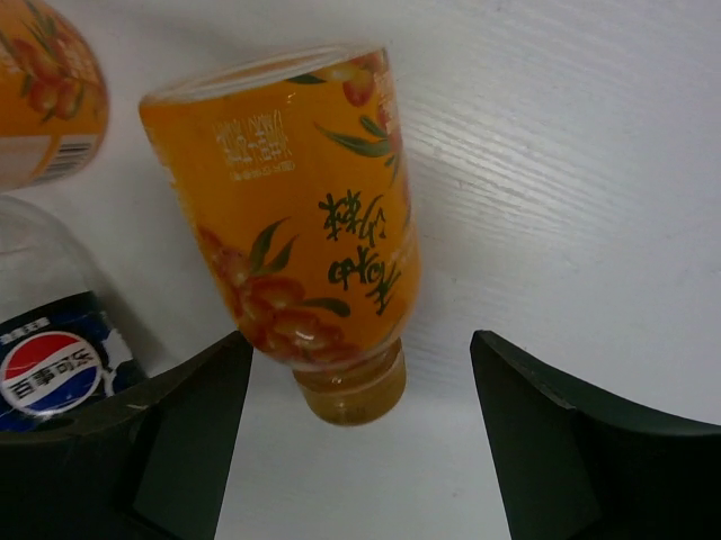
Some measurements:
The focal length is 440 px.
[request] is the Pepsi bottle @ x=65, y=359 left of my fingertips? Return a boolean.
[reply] True
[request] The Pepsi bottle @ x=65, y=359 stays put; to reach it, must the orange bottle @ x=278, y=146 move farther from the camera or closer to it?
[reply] Farther.
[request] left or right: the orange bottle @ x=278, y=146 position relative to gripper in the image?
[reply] Left.
